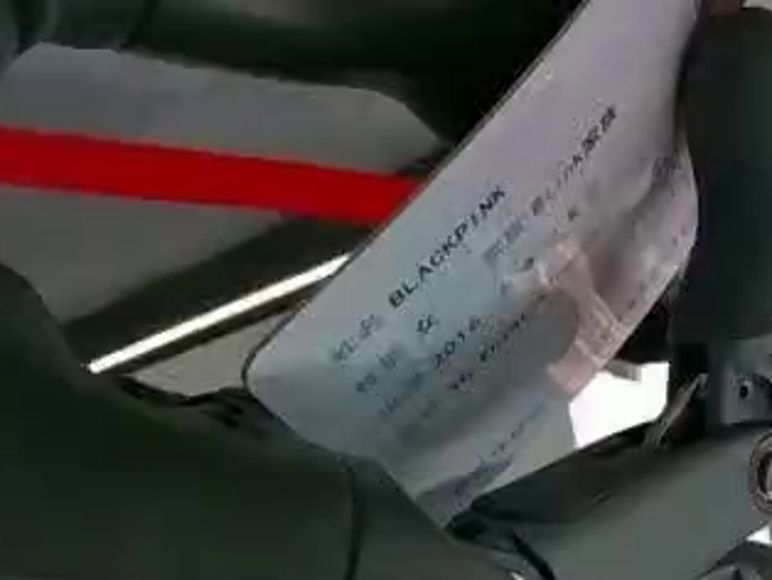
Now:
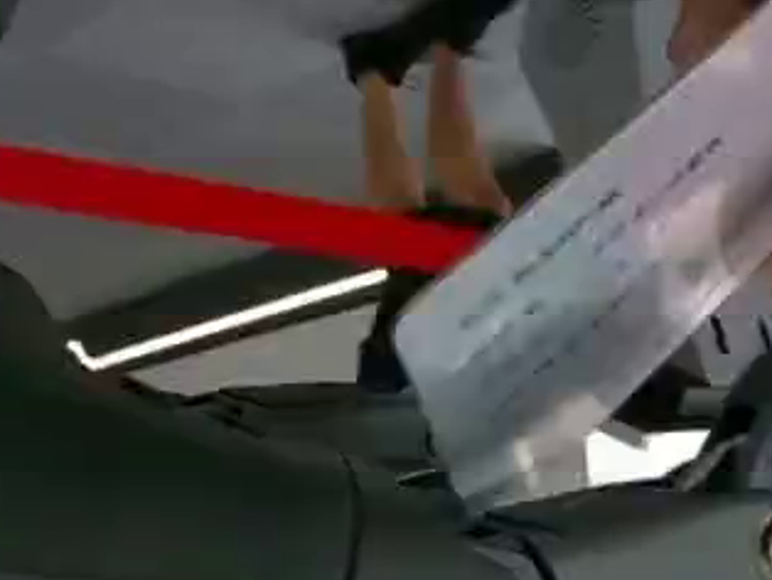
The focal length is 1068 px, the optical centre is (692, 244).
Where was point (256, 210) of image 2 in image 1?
[221, 173]
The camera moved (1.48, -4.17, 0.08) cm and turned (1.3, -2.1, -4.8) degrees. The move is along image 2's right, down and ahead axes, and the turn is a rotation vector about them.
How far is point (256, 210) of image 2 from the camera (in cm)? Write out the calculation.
Match in image 1: (221, 173)
Lens distortion: small
With the camera's turn undone = (221, 173) rotated by (-1.3, 2.1, 4.8) degrees = (274, 161)
Disparity in y = 161 - 210 = -49 px
Pixels from centre = 161 - 244 = -83 px
Depth = (focal length × move down - pixels from centre × move ahead) / disparity = (1068 × (-4.17) - (-83) × 0.08) / (-49) = (-4453.56 - (-6.64)) / (-49) = -4446.92 / (-49) = 90.8 cm
